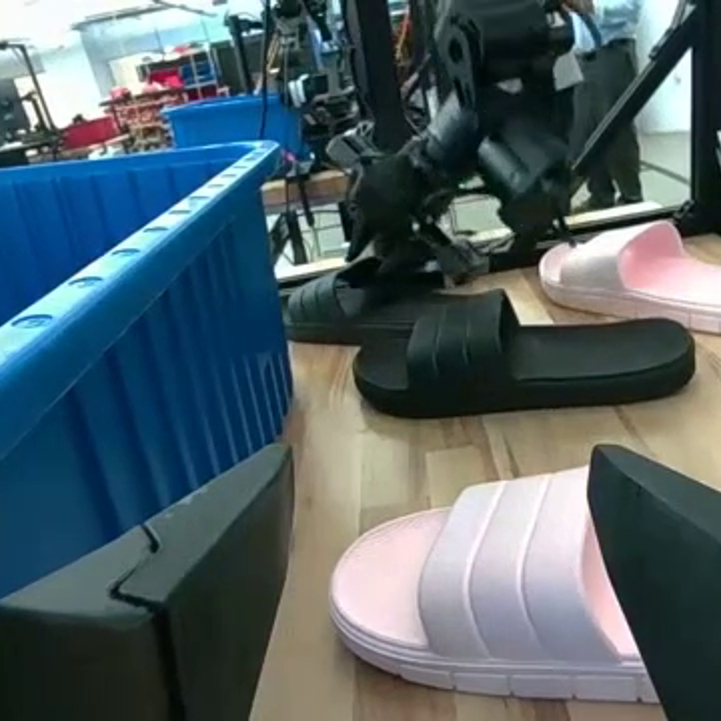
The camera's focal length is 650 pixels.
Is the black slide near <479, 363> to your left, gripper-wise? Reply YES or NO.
NO
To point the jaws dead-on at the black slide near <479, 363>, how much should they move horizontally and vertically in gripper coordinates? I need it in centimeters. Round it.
right by 5; down by 10
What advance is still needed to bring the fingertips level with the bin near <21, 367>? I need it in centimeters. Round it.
5
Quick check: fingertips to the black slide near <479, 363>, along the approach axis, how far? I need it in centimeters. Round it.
33
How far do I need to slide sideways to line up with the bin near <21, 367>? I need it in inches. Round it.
left by 4
